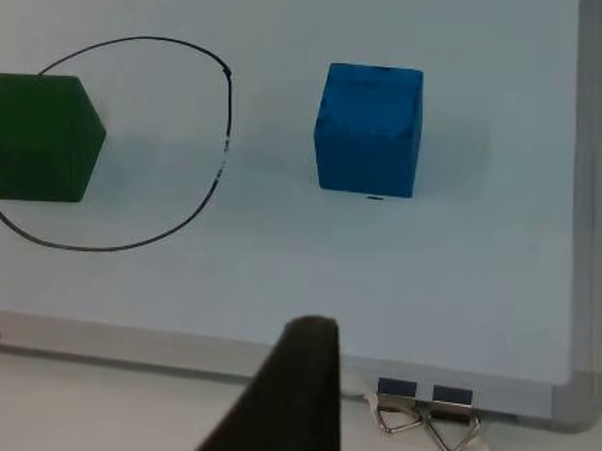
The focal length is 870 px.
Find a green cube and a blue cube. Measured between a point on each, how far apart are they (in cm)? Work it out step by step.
Green cube: pixel (30, 135), depth ≈ 44.4 cm
Blue cube: pixel (369, 118), depth ≈ 44.0 cm
Offset across the image ≈ 17.1 cm
Depth offset = 44.4 - 44.0 = 0.4 cm
Straight-line distance = √(offset across the image² + depth offset²) = √(17.1² + 0.4²) = 17.1 cm
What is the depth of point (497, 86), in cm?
52.0
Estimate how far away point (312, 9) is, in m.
0.571
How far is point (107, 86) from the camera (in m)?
0.535
